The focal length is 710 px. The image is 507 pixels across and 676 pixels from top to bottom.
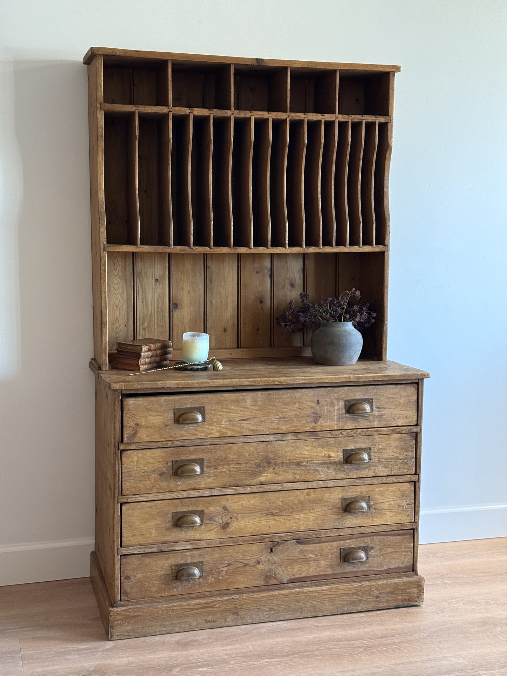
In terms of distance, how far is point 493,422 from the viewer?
3227 millimetres

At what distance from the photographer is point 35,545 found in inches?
107

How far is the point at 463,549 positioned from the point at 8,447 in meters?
1.95

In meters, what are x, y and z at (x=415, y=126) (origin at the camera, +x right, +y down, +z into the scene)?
(0.68, -0.89, 2.96)

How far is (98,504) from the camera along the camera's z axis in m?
2.68

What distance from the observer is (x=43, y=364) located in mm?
2680

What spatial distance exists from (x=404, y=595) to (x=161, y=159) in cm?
182

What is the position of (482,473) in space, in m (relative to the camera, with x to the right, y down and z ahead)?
(1.04, 0.62, 3.22)

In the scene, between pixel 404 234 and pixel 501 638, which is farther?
pixel 404 234

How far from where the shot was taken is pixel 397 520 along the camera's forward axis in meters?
2.57

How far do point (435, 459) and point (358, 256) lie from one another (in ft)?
3.22

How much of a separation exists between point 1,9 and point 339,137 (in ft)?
4.25

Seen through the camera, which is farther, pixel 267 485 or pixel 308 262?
pixel 308 262

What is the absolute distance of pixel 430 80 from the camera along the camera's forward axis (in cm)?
296

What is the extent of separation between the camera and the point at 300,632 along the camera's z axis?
2393 millimetres

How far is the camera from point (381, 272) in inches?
108

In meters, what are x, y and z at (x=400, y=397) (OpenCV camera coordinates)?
(0.53, 0.21, 2.54)

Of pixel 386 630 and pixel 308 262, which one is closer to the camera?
pixel 386 630

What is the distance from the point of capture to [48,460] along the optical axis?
2717 mm

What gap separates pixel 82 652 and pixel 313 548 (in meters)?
0.84

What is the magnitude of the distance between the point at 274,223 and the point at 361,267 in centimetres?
44
